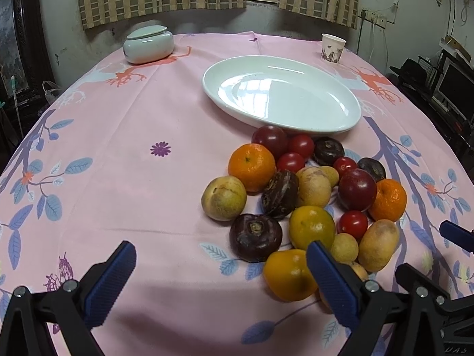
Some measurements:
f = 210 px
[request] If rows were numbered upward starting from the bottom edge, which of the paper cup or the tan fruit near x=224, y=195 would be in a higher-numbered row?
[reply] the paper cup
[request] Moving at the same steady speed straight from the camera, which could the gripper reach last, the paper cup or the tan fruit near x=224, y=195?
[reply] the paper cup
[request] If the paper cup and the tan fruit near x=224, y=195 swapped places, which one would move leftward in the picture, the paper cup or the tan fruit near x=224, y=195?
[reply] the paper cup
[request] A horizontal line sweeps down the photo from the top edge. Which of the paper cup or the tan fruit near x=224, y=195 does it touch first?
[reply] the paper cup
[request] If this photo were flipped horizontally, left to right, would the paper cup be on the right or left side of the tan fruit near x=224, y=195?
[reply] left
